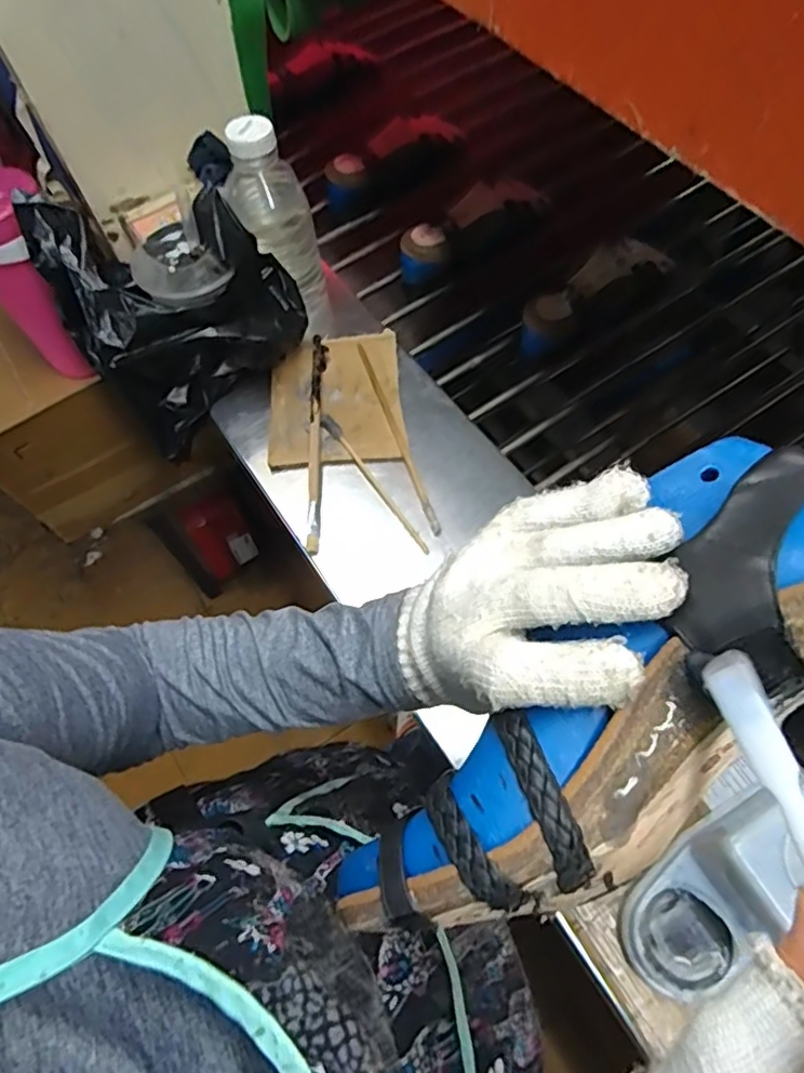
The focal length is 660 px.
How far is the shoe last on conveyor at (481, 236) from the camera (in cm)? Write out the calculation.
Opposite edges: (403, 283), (539, 191)
True size across the line of sight ≈ 22.4 cm
Size in the image = √((539 − 403)² + (283 − 191)²) = 164 px
Distance = focal length × true size ÷ size in the image = 660 × 22.4 ÷ 164 = 90.1 cm
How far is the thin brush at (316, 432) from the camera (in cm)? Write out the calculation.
Opposite edges: (320, 337), (312, 556)
True size across the line of sight ≈ 24.2 cm
Size in the image = √((320 − 312)² + (556 − 337)²) = 219 px
Distance = focal length × true size ÷ size in the image = 660 × 24.2 ÷ 219 = 72.9 cm
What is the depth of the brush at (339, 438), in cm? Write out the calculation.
Opposite edges: (320, 416), (429, 549)
True size across the line of sight ≈ 18.6 cm
Size in the image = √((429 − 320)² + (549 − 416)²) = 172 px
Distance = focal length × true size ÷ size in the image = 660 × 18.6 ÷ 172 = 71.4 cm
